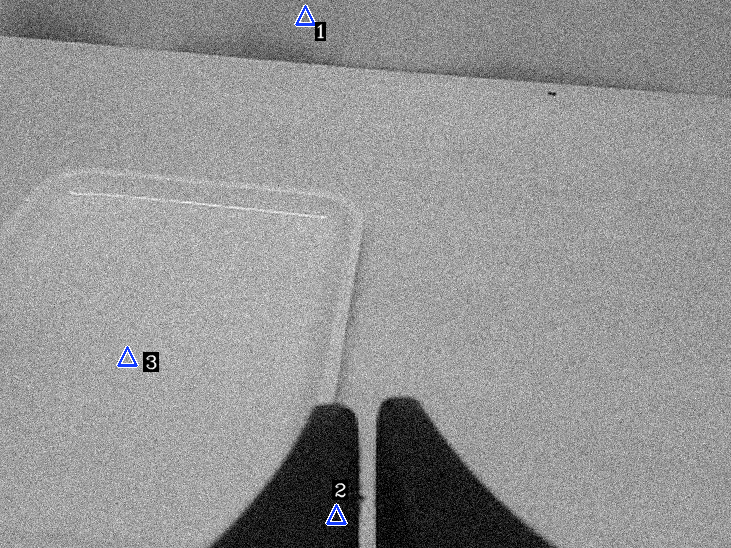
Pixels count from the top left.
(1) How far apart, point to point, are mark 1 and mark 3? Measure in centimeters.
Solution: 39.1 centimeters
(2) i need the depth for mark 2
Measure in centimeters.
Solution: 8.3 centimeters
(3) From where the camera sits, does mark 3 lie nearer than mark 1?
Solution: Yes
